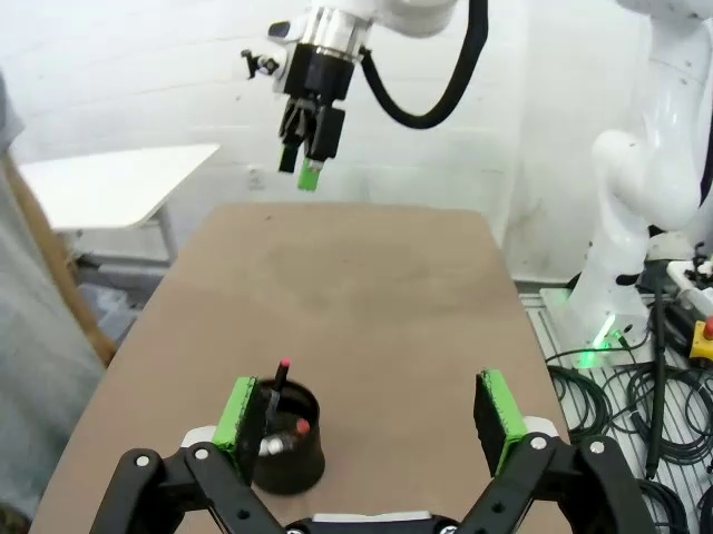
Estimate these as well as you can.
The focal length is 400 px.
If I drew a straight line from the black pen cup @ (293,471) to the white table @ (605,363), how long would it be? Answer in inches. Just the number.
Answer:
24.6
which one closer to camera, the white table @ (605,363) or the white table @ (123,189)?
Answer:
white table @ (605,363)
